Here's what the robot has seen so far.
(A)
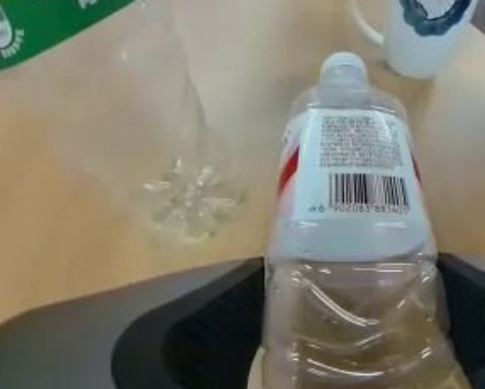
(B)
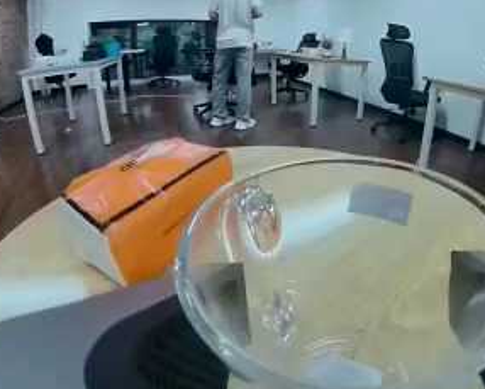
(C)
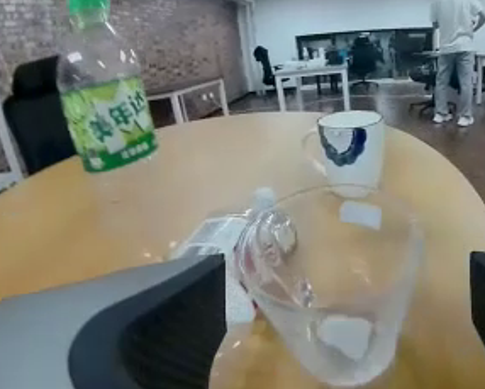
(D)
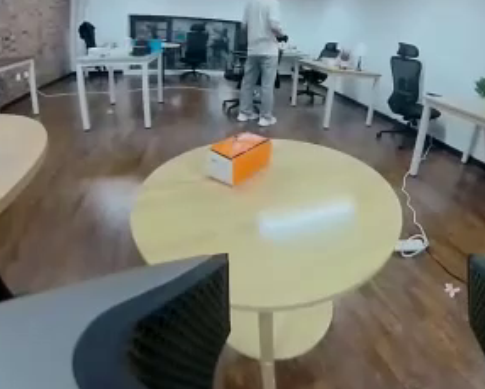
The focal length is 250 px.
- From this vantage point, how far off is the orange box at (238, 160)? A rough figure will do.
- The orange box at (238, 160) sits 59 centimetres from the camera.
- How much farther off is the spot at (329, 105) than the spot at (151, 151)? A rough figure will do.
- Taking the spot at (151, 151) as the reference, the spot at (329, 105) is farther away by 41 centimetres.
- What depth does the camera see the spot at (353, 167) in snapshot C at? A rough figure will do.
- The z-distance from the camera to the spot at (353, 167) in snapshot C is 25 centimetres.
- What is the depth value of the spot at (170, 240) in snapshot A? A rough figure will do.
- The spot at (170, 240) in snapshot A sits 16 centimetres from the camera.
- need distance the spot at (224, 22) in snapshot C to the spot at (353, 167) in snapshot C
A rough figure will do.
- The spot at (224, 22) in snapshot C and the spot at (353, 167) in snapshot C sit about 582 centimetres from each other.
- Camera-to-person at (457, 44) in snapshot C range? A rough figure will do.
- The person at (457, 44) in snapshot C has a depth from the camera of 158 centimetres.
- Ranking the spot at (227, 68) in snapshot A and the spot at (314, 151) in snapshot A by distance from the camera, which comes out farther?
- Between the spot at (227, 68) in snapshot A and the spot at (314, 151) in snapshot A, the more distant from the lens is the spot at (227, 68) in snapshot A.
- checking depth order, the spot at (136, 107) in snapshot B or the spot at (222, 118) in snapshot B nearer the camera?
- Out of the spot at (136, 107) in snapshot B and the spot at (222, 118) in snapshot B, closest to the camera is the spot at (222, 118) in snapshot B.
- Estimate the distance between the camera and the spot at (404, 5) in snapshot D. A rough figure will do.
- The spot at (404, 5) in snapshot D has a depth from the camera of 234 centimetres.
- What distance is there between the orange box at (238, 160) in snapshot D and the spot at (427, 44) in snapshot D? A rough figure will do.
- The distance of the orange box at (238, 160) in snapshot D from the spot at (427, 44) in snapshot D is about 317 centimetres.
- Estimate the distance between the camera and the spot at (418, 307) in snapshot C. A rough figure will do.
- Looking through the camera, the spot at (418, 307) in snapshot C is about 15 centimetres away.
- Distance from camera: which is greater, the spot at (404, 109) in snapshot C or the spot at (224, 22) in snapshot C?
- Of the pair the spot at (404, 109) in snapshot C and the spot at (224, 22) in snapshot C, the one farther out is the spot at (224, 22) in snapshot C.
